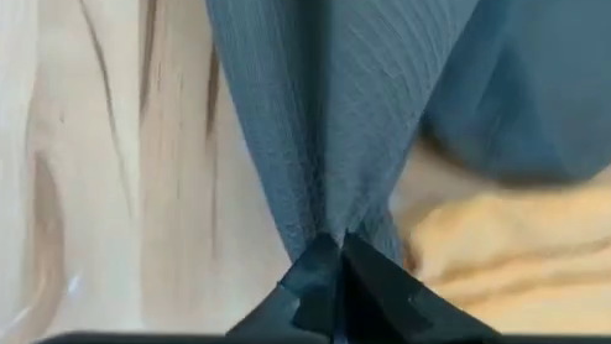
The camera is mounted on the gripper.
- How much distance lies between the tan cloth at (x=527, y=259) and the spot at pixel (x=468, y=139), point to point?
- 6.8 cm
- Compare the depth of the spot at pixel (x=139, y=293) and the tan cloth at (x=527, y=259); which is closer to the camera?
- the spot at pixel (x=139, y=293)
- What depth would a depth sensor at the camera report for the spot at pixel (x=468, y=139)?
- 21.1 cm
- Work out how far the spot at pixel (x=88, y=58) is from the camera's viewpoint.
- 18.3 cm
